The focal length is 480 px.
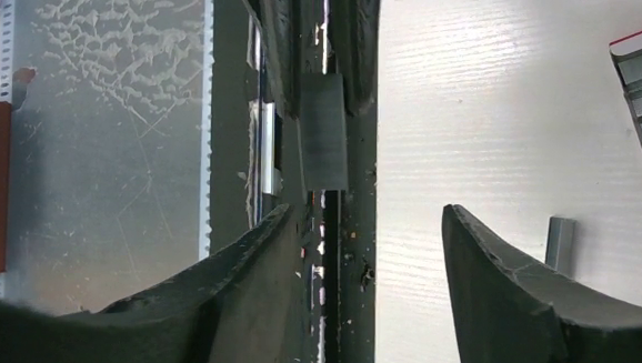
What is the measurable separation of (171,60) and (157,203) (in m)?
0.129

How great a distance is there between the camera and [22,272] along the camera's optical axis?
587mm

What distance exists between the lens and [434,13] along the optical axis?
294mm

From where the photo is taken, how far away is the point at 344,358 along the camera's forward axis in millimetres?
343

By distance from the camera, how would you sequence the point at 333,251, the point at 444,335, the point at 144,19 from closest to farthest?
the point at 444,335 → the point at 333,251 → the point at 144,19

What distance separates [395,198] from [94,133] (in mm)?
343

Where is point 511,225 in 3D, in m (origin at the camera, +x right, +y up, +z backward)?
(0.110, -0.026, -0.268)

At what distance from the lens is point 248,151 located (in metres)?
0.383

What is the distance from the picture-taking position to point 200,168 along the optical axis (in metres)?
0.416

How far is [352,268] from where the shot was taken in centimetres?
33.7

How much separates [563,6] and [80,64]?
18.60 inches

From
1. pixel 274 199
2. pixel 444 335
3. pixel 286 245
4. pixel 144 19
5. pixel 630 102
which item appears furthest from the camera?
pixel 144 19

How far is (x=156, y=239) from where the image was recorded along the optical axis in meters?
0.450

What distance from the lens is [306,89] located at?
125 millimetres

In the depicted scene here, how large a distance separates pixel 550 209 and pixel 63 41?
525 millimetres

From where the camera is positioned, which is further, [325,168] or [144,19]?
[144,19]

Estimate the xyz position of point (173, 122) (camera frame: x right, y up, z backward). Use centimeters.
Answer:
(-12.8, 5.2, -43.7)

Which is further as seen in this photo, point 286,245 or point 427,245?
point 427,245

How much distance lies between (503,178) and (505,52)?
7.4 centimetres

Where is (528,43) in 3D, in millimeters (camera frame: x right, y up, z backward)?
(119, 79, -260)

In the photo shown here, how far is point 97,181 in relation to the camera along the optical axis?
0.504m

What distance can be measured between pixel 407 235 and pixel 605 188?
12.1 centimetres

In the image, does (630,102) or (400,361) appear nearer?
(630,102)
